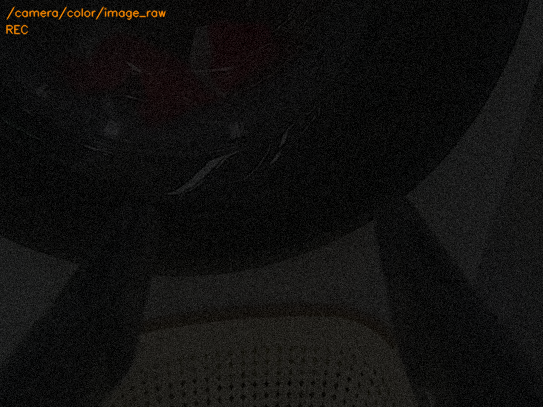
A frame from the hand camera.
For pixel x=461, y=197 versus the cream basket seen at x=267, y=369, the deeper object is the cream basket seen at x=267, y=369.
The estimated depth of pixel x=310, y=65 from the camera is 46 centimeters.
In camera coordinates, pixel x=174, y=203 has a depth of 46 centimeters.
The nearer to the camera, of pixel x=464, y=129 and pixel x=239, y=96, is pixel x=464, y=129.
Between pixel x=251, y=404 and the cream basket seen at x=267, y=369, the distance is 5 centimeters.
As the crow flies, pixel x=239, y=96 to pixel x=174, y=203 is 12 centimeters.
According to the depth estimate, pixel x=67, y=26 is 49 centimeters from the camera.
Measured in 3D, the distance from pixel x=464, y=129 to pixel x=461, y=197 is 12 centimeters.
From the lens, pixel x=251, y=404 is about 62 centimeters away.
